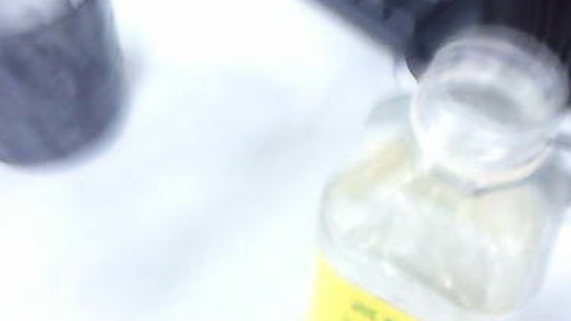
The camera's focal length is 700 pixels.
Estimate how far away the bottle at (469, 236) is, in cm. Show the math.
Physical span ≈ 5.4 cm
Edge pixels: (352, 164), (538, 279)
Apparent span = sqrt((538 - 352)^2 + (279 - 164)^2) = 219 px
Distance from the camera = focal length * physical span / apparent span = 700 * 5.4 / 219 = 17.3 cm
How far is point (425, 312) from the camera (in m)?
0.177
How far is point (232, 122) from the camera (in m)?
0.350
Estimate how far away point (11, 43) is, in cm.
25.4
